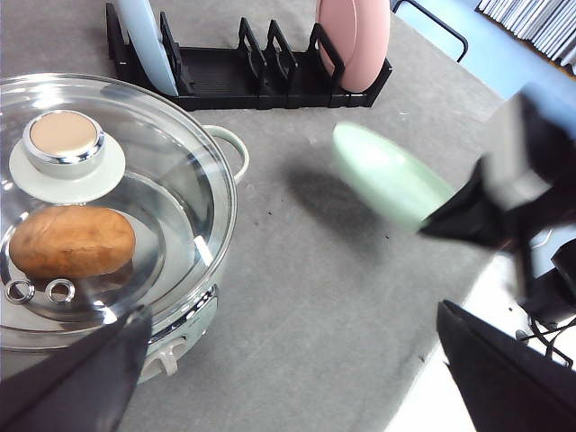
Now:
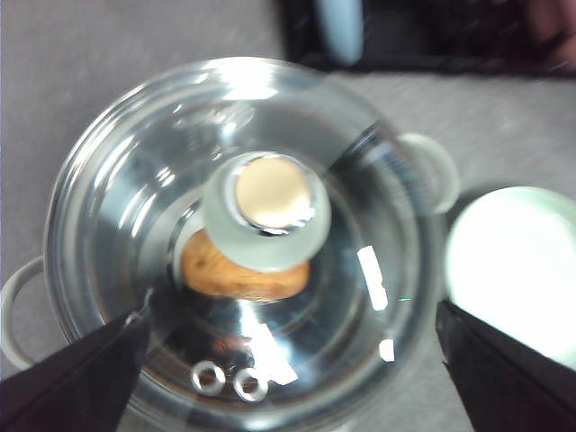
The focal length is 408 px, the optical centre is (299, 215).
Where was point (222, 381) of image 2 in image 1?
[35, 293]
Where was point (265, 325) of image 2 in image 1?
[107, 307]
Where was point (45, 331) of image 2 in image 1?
out of view
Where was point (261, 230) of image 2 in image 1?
[55, 160]
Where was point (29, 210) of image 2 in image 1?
out of view
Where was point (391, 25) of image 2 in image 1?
[210, 77]
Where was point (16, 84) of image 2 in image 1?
out of view
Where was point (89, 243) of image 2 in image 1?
out of view
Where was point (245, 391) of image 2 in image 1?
[57, 298]
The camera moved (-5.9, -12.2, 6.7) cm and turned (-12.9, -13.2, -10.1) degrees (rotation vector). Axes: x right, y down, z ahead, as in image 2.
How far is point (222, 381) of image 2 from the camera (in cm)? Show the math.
In image 1: (35, 293)
Lens distortion: small
With the camera's turn undone = (35, 293) rotated by (12.9, 13.2, 10.1) degrees = (153, 163)
Parallax in y = 163 - 381 = -218 px
Pixels from centre = 163 - 215 = -52 px
Depth = (focal length * move down - pixels from centre * move ahead) / parallax = (408 * (-12.2) - (-52) * 6.7) / (-218) = (-4977.6 - (-348.4)) / (-218) = -4629.2 / (-218) = 21.2 cm
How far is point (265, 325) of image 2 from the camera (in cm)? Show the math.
In image 1: (107, 307)
Lens distortion: small
With the camera's turn undone = (107, 307) rotated by (12.9, 13.2, 10.1) degrees = (210, 186)
Parallax in y = 186 - 325 = -139 px
Pixels from centre = 186 - 215 = -29 px
Depth = (focal length * move down - pixels from centre * move ahead) / parallax = (408 * (-12.2) - (-29) * 6.7) / (-139) = (-4977.6 - (-194.3)) / (-139) = -4783.3 / (-139) = 34.4 cm
